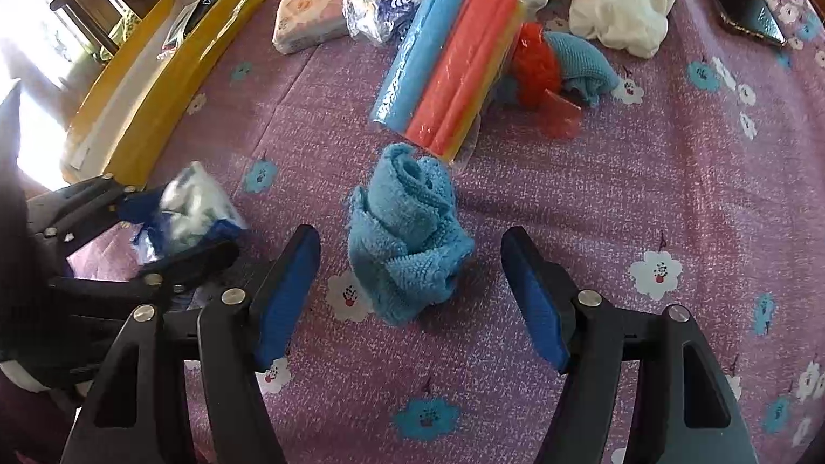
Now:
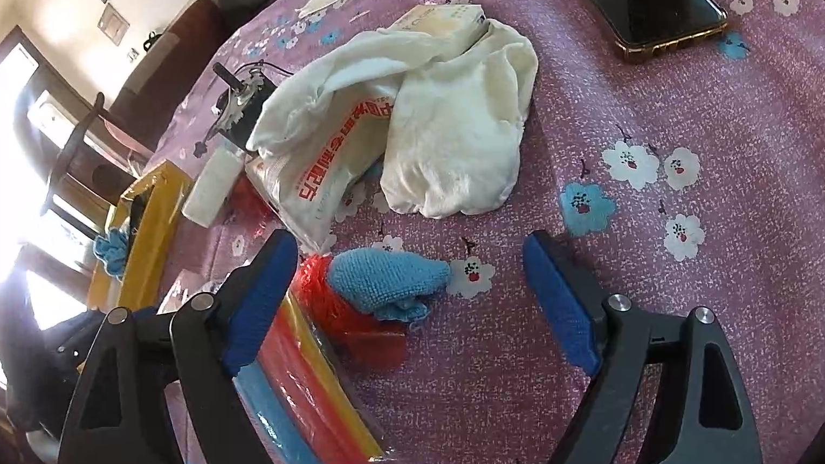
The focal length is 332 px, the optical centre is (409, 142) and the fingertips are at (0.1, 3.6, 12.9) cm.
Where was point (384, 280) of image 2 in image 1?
[592, 57]
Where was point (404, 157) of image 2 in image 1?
out of view
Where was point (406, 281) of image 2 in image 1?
[603, 66]
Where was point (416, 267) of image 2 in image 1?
[606, 63]
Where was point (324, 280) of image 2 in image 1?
[544, 39]
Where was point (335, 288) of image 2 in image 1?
[553, 47]
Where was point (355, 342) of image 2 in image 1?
[546, 104]
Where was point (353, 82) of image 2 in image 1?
out of view
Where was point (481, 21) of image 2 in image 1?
out of view
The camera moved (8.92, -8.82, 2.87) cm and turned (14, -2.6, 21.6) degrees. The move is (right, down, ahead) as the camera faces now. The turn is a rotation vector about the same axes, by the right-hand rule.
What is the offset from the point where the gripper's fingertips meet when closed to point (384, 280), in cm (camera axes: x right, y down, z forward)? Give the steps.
Match in image 1: (592, 57)
Lens distortion: too large to triangulate
Depth by eye ≈ 11.5 cm
Right of the camera ≈ -0.9 cm
Down from the camera ≈ 5.1 cm
From the fingertips = (right, down, depth) - fingertips = (-0.9, 5.1, 11.5) - (0.1, 3.6, 12.9) = (-1.0, 1.5, -1.4) cm
If I closed now, would that point be between the fingertips? maybe
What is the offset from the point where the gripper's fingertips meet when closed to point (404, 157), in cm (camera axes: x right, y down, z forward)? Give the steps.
Match in image 1: out of view, so can't triangulate
Depth by eye ≈ 14.5 cm
Right of the camera = (x - centre x) × depth / focal length = (404 - 409) × 14.5 / 332 = -0.2 cm
Down from the camera = (y - centre y) × depth / focal length = (157 - 142) × 14.5 / 332 = 0.7 cm
From the fingertips = (right, down, depth) - fingertips = (-0.2, 0.7, 14.5) - (0.1, 3.6, 12.9) = (-0.3, -2.9, 1.6) cm
If I closed now, would that point be between the fingertips? no
